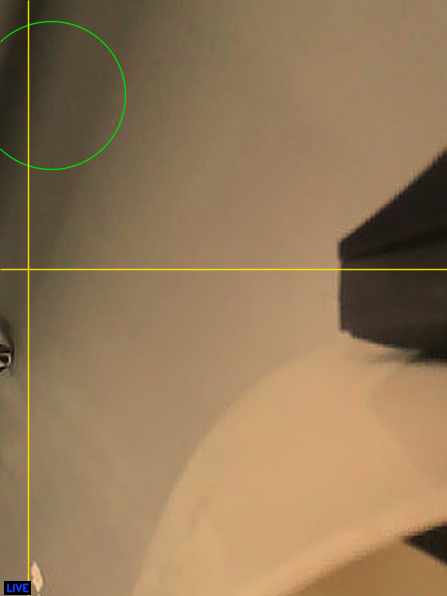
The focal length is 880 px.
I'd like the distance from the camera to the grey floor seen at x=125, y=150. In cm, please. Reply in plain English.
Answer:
The camera is separated from the grey floor seen at x=125, y=150 by 171 cm.
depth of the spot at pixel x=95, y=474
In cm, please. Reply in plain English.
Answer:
The z-distance from the camera to the spot at pixel x=95, y=474 is 178 cm.
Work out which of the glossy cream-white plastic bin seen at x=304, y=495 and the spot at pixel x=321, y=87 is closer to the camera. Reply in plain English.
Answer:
Of the glossy cream-white plastic bin seen at x=304, y=495 and the spot at pixel x=321, y=87, nearest the camera position is the glossy cream-white plastic bin seen at x=304, y=495.
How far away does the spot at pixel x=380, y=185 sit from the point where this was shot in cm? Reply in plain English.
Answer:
Along the camera's viewing axis, the spot at pixel x=380, y=185 is 130 cm out.
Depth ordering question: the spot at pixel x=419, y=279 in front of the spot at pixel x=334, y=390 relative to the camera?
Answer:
yes
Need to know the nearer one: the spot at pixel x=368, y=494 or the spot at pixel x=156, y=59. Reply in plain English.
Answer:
Looking at the spot at pixel x=368, y=494 and the spot at pixel x=156, y=59, what sits nearer the lens is the spot at pixel x=368, y=494.
